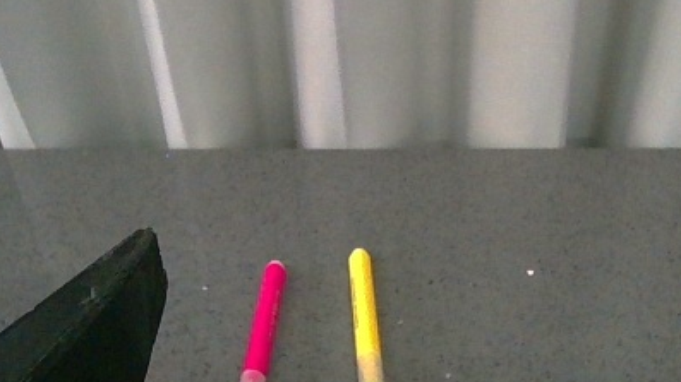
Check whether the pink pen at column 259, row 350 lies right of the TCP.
nope
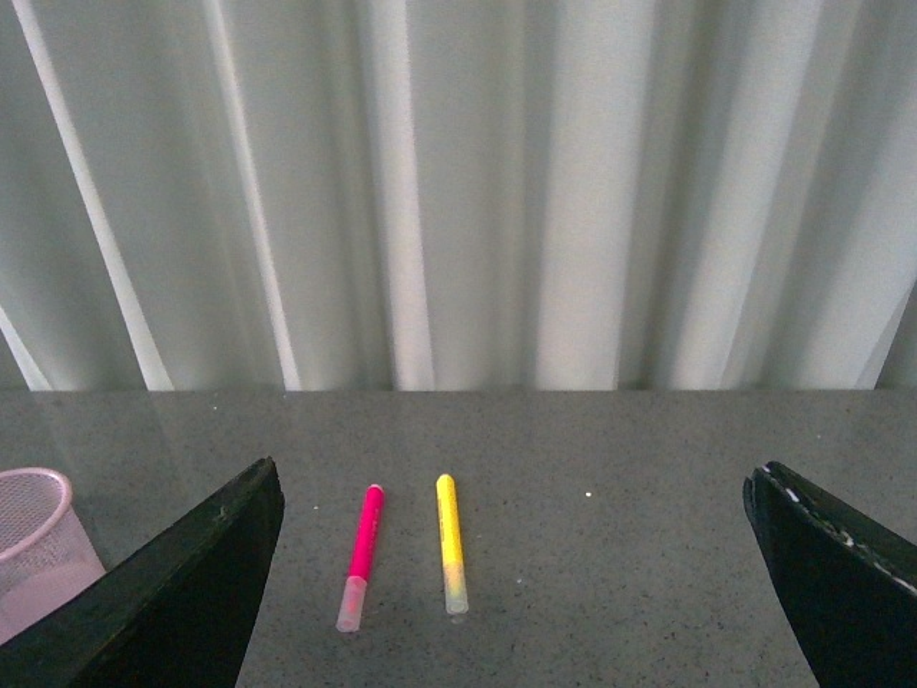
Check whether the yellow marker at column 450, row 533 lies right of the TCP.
nope
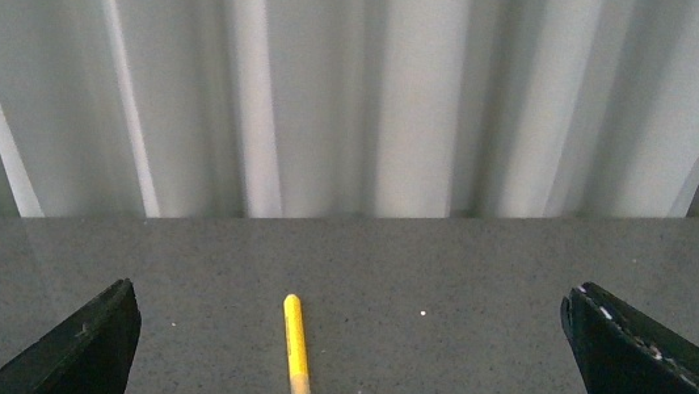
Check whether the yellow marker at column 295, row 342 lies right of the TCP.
nope
